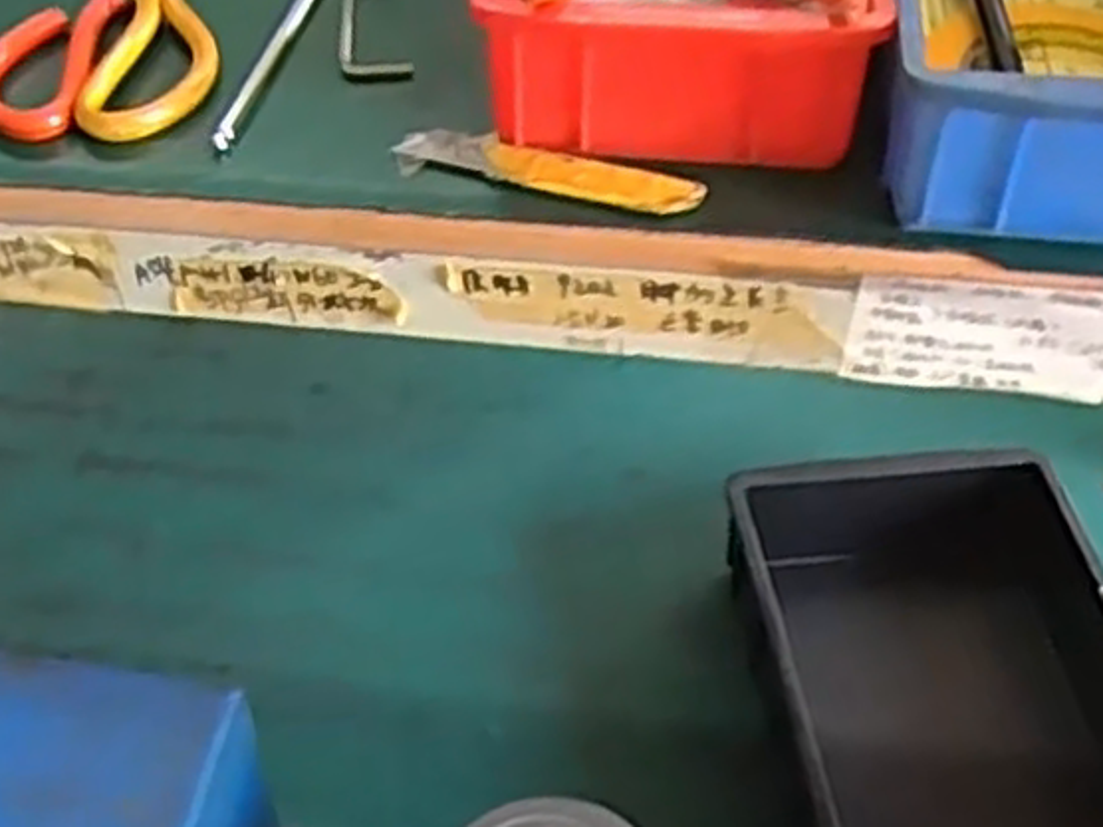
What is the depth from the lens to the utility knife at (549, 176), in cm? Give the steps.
Edge pixels: (394, 145), (705, 196)
Real span across the view ≈ 10.7 cm
Apparent span = √((705 - 394)² + (196 - 145)²) = 315 px
Focal length ≈ 1340 px
Distance from the camera = focal length · real span / apparent span = 1340 · 10.7 / 315 = 45.5 cm
